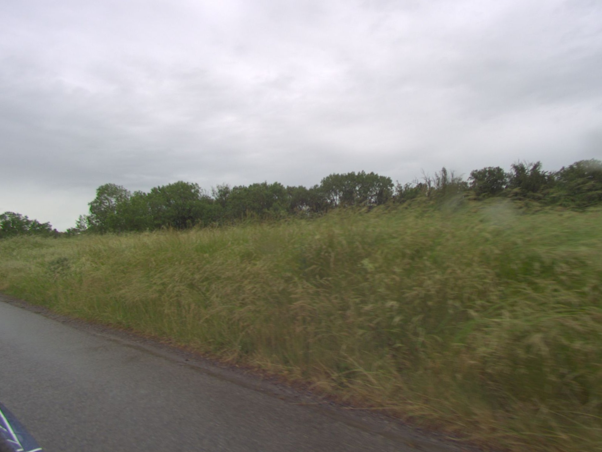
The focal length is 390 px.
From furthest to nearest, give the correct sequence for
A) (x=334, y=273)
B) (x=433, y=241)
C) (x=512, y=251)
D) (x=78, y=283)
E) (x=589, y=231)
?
(x=78, y=283), (x=334, y=273), (x=433, y=241), (x=512, y=251), (x=589, y=231)

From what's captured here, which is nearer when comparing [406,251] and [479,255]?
[479,255]

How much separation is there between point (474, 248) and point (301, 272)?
96.2 inches

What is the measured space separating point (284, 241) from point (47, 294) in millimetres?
6609

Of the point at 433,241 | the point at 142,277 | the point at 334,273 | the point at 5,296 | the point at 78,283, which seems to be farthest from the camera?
the point at 5,296

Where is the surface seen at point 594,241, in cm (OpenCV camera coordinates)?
(291, 15, 377)

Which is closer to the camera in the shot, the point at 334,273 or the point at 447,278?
the point at 447,278

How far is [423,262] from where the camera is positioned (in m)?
4.63

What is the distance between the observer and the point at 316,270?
5.51m

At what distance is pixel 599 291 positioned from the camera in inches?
120

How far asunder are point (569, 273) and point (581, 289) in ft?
1.43

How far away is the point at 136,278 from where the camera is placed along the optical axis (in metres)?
6.98

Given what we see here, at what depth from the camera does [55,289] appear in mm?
9276

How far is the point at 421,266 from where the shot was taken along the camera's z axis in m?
4.82

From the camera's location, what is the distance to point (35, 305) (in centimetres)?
892

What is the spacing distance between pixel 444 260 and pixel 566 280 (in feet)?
5.29

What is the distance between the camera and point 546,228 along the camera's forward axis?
14.0ft

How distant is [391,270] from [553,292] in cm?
171

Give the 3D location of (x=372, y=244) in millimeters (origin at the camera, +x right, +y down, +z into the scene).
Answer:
(993, 253, 5326)

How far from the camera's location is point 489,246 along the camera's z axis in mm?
4368

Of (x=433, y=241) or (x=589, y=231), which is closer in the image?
(x=589, y=231)

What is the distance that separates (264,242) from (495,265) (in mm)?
3754

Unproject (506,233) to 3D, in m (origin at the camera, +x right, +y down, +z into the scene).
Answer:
(2.31, 0.08, 4.29)
